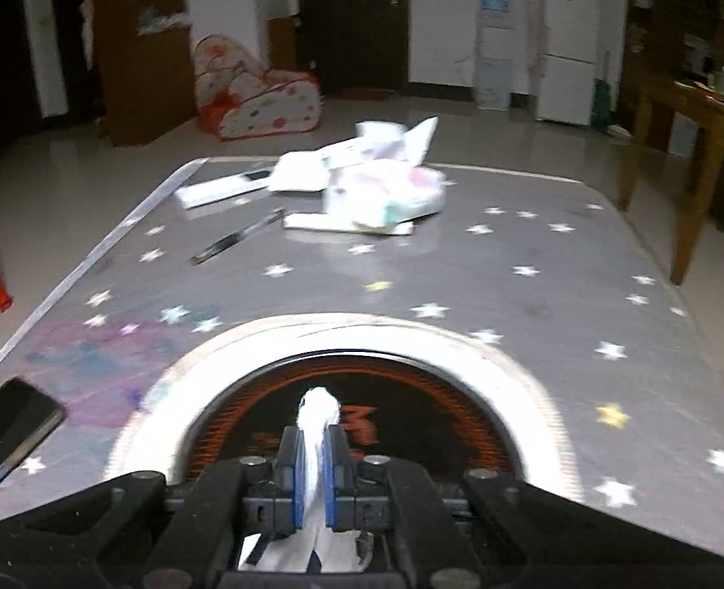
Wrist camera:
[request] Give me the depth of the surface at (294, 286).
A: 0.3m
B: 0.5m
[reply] B
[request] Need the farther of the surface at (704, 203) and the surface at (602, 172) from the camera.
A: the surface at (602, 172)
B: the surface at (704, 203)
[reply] A
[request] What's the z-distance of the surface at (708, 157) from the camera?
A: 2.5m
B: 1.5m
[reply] B
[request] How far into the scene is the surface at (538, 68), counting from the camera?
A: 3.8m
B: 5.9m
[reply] A
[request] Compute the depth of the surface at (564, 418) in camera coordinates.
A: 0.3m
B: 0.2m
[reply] A
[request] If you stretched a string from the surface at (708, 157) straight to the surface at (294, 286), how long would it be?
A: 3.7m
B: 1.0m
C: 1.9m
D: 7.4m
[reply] C
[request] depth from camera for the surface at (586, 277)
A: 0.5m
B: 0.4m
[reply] A
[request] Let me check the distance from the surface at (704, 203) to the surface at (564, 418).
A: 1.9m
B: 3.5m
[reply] A
